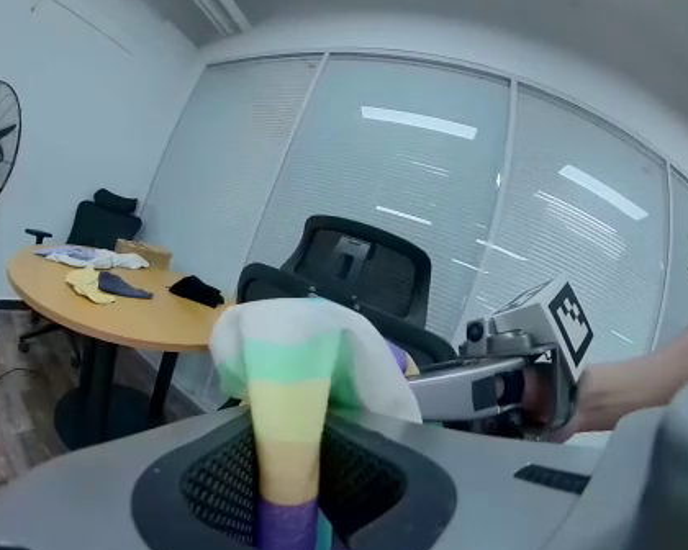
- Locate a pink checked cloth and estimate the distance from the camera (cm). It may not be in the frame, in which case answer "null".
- null
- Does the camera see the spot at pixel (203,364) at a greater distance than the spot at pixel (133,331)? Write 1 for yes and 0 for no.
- 1
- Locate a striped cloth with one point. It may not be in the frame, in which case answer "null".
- (294,473)
